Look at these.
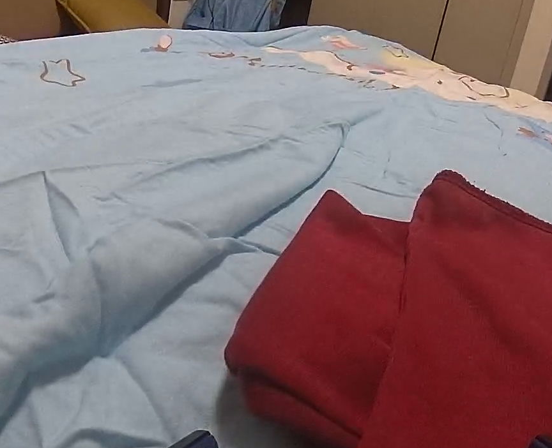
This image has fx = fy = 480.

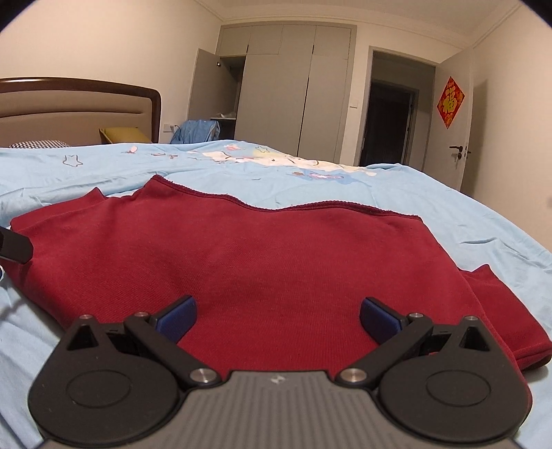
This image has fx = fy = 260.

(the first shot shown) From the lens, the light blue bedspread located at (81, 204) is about 9.9 inches away.
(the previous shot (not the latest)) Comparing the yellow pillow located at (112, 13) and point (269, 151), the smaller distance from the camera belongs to point (269, 151).
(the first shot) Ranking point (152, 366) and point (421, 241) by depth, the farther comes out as point (421, 241).
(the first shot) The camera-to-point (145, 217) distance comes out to 8.9 inches.
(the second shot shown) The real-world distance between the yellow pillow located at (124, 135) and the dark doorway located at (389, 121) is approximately 154.1 inches.
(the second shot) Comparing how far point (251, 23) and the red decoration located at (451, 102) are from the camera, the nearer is the red decoration located at (451, 102).
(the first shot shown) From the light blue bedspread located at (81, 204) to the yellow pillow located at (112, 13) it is 64.1 inches.
